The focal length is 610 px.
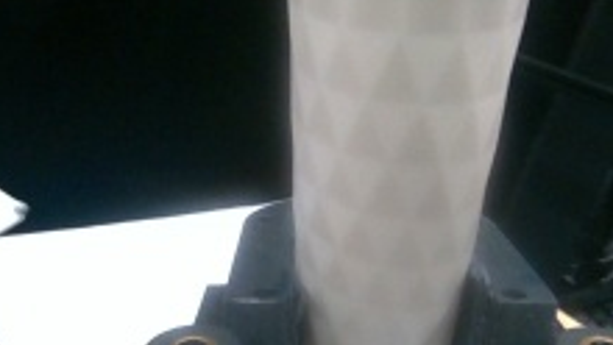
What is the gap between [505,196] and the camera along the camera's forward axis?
146.9cm

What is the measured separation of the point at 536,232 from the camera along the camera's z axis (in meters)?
1.498

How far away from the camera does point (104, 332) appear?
390 millimetres

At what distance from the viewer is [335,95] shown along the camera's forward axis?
68mm

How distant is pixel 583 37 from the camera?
1341mm

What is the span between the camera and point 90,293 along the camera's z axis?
42.4 cm

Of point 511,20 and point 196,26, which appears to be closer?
point 511,20

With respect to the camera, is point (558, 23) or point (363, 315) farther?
point (558, 23)

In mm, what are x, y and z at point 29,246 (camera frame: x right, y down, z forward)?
(-215, 58, 467)

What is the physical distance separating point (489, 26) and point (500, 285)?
0.108ft

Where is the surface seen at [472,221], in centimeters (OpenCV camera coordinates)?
(2.1, 0.6, 7.7)

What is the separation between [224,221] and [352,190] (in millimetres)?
497

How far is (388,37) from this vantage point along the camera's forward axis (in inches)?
2.47

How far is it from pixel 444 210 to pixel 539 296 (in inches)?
0.68

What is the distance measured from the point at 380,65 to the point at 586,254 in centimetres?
194.0

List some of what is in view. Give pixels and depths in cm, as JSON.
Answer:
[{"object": "brush handle", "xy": [408, 182], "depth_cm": 6.9}]

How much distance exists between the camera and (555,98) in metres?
1.348

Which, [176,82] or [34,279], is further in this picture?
[176,82]
